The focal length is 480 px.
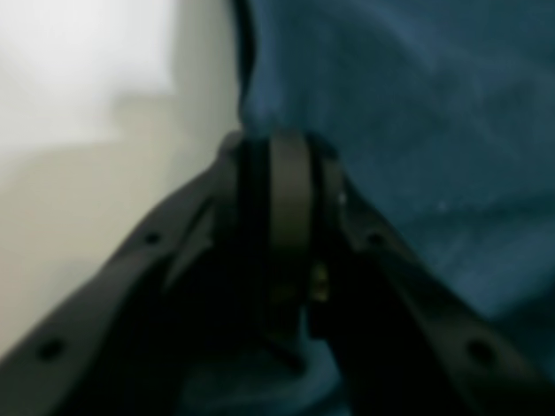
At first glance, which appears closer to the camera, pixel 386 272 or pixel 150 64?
pixel 386 272

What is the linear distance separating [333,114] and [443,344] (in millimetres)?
75

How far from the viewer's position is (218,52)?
0.12m

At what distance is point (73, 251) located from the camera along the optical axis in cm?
11.6

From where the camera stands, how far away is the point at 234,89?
11.8cm

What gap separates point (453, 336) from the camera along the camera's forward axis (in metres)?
0.07

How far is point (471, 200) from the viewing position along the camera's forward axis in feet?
0.44

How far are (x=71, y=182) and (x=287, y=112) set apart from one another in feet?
0.18

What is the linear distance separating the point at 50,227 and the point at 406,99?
0.10 meters

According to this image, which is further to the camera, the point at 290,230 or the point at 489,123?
the point at 489,123

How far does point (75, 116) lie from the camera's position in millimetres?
115

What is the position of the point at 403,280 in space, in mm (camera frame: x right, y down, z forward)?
(20, 11, 77)

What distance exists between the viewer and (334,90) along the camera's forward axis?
126 mm

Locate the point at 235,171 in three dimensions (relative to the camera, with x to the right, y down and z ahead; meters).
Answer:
(-0.009, -0.008, 0.099)

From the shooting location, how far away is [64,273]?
0.380 ft

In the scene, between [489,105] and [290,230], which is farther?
[489,105]

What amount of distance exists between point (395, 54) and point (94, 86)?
0.254 feet
